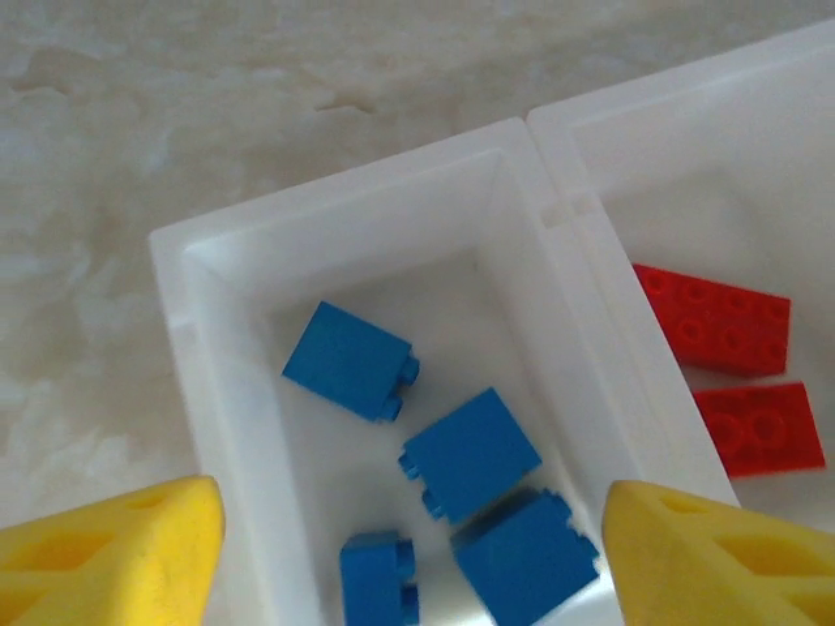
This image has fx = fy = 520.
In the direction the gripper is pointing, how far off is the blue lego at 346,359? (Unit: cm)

That'd be 9 centimeters.

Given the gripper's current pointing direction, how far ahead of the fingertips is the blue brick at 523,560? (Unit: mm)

The blue brick at 523,560 is 48 millimeters ahead.

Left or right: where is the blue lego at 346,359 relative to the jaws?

Going by the photo, left.

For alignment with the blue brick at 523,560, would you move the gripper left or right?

right

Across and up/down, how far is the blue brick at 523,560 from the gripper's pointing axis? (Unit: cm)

Move 4 centimeters to the right and 8 centimeters down.

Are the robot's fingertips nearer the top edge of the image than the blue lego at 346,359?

No.

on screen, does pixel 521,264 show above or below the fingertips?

In the image, pixel 521,264 is above the fingertips.

